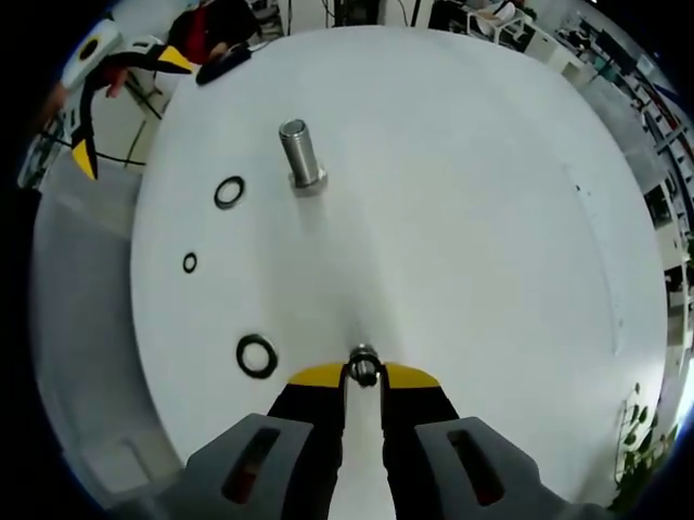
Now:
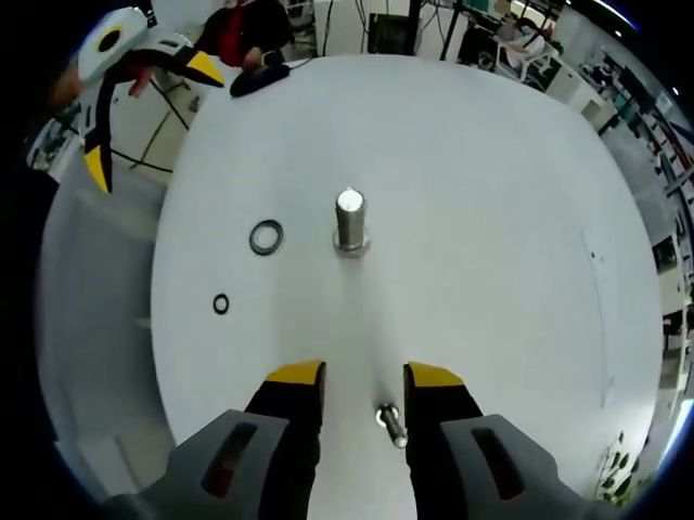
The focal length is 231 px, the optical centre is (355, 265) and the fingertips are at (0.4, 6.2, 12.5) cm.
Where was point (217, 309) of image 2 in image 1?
[186, 268]
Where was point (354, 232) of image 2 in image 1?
[305, 163]
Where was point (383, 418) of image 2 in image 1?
[358, 367]
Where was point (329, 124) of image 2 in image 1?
[289, 89]
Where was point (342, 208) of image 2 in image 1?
[284, 134]
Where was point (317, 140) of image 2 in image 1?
[277, 103]
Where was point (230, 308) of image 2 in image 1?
[198, 264]
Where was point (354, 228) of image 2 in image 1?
[303, 157]
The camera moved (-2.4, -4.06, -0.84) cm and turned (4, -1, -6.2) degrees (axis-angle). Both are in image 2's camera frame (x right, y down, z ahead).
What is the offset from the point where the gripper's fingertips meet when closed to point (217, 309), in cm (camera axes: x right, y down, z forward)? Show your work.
Match in image 1: (186, 268)
Lens distortion: too large to triangulate
Depth by eye: about 17.7 cm
Right of the camera: about -12.3 cm
Down from the camera: about 4.0 cm
From the fingertips = (right, down, depth) - fingertips = (-12.3, 4.0, 17.7) - (0.4, 6.2, 12.5) = (-12.7, -2.2, 5.2) cm
Between the fingers? no
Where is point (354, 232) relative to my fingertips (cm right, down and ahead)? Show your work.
Match in image 1: (305, 163)
Lens distortion: too large to triangulate
Depth by eye: about 15.9 cm
Right of the camera = (x - centre x) * depth / focal length = (354 - 355) * 15.9 / 231 = -0.1 cm
Down from the camera = (y - centre y) * depth / focal length = (232 - 265) * 15.9 / 231 = -2.3 cm
From the fingertips = (right, down, depth) - fingertips = (-0.1, -2.3, 15.9) - (0.4, 6.2, 12.5) = (-0.5, -8.5, 3.4) cm
Between the fingers? no
